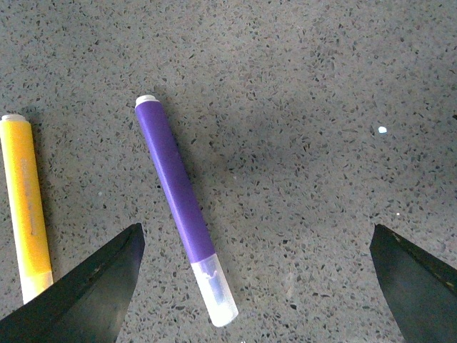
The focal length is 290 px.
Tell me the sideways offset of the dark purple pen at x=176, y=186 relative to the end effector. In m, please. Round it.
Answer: 0.04 metres left.
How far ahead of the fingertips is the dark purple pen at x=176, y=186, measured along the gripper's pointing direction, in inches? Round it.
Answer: I'd say 2 inches.
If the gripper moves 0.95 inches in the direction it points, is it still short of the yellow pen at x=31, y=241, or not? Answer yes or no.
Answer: yes
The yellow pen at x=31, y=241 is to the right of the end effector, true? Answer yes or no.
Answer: no
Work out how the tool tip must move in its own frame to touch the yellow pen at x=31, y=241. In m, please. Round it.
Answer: It's 0.12 metres left, 0.04 metres down and 0.04 metres forward.
